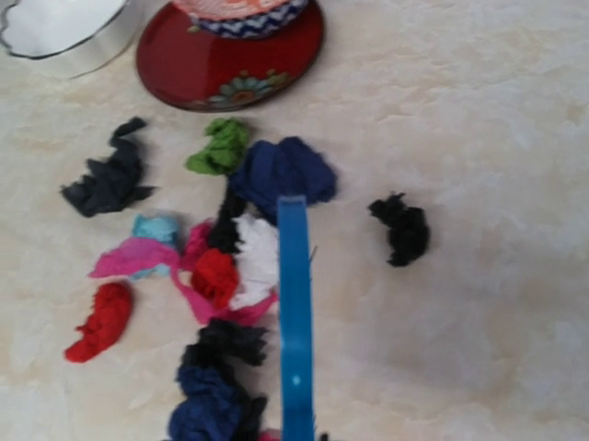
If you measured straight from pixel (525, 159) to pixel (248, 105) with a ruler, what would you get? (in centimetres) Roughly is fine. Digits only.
20
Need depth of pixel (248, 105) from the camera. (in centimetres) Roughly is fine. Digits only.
33
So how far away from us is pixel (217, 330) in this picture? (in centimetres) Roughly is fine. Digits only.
26
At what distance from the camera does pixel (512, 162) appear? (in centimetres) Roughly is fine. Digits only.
31
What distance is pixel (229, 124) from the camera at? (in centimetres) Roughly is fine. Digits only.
32
